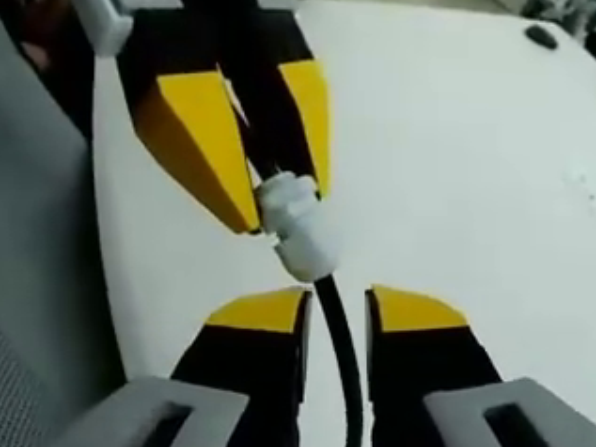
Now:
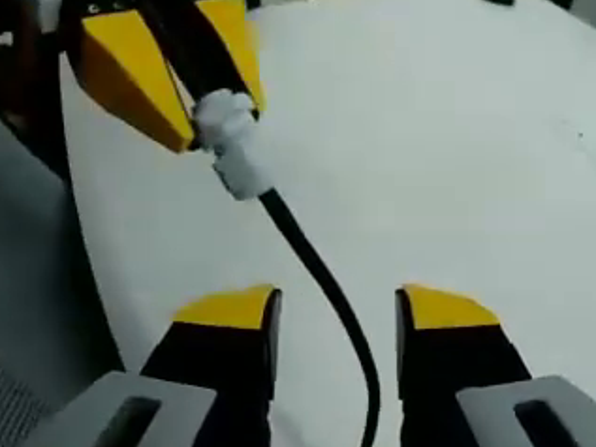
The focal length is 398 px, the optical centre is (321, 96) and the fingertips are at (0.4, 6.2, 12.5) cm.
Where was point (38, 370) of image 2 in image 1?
[37, 336]
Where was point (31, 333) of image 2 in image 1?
[31, 292]
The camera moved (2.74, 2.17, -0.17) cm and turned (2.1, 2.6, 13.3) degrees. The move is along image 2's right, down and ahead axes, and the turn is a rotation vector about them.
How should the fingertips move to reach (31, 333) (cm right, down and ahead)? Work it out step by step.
Match in image 1: (31, 292)
Lens distortion: large, but it mostly cancels out here
Without the rotation = (31, 292) rotated by (-2.1, -2.6, -13.3) degrees = (54, 385)
Parallax in y = 385 - 333 = 52 px
Pixels from centre = 385 - 96 = 289 px
Depth = (focal length * move down - pixels from centre * move ahead) / parallax = (398 * 2.17 - 289 * (-0.17)) / 52 = (863.66 - (-49.13)) / 52 = 912.79 / 52 = 17.6 cm
Right of the camera ~ -19.4 cm
Down from the camera ~ 15.9 cm
From the fingertips = (right, down, depth) - fingertips = (-19.4, 15.9, 17.6) - (0.4, 6.2, 12.5) = (-19.8, 9.7, 5.1) cm
Between the fingers? no
